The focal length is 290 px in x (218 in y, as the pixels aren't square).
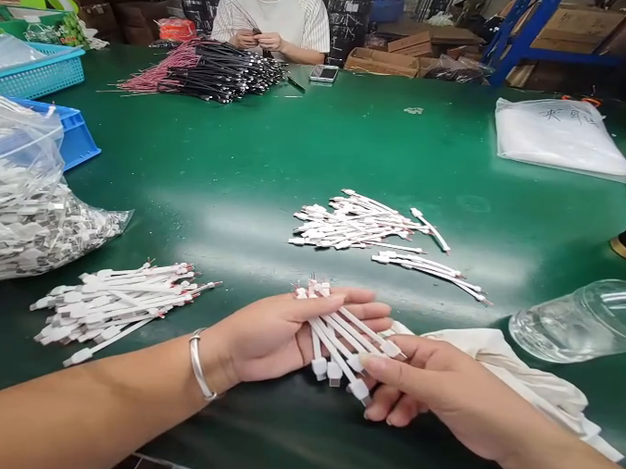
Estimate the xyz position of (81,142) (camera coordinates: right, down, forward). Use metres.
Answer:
(-0.389, -0.205, 0.446)

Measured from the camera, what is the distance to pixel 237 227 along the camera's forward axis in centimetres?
39.8

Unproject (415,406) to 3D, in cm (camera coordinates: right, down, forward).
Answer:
(7.6, 17.1, 24.8)

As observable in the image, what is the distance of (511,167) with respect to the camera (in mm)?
584

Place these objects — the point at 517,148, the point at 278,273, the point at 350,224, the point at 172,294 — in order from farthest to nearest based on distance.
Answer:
the point at 517,148 → the point at 350,224 → the point at 278,273 → the point at 172,294

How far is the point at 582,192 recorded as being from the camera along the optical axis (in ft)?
1.799

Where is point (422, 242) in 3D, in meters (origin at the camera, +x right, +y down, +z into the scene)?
(0.147, 0.012, 0.415)

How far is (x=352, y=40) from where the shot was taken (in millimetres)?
1971

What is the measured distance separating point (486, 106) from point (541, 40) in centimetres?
142.1

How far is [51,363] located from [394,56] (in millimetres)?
2550

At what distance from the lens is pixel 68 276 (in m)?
0.324

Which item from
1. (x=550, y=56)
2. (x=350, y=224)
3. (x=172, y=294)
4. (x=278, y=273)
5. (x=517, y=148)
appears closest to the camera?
(x=172, y=294)

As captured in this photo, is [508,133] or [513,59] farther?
[513,59]

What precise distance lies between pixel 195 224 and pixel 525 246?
0.466 metres

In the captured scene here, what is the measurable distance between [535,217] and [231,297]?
481mm

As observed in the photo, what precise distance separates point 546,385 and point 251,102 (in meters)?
0.822

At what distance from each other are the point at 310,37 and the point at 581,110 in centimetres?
89.5

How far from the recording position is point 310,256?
38.0cm

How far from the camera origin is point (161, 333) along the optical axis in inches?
11.73

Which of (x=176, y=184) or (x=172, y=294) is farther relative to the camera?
(x=176, y=184)

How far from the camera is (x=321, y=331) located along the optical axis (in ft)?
0.846

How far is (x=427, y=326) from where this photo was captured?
1.082ft

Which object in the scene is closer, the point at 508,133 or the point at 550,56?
the point at 508,133
